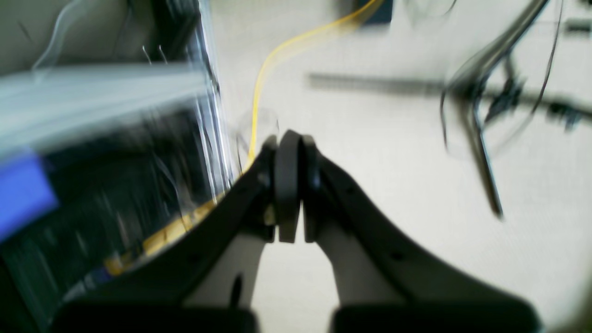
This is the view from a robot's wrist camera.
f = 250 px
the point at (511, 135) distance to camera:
378 mm
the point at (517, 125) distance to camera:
371 mm
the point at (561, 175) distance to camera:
397 mm
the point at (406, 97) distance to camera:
368 mm
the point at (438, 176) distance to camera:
409 mm
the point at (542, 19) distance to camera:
321 mm
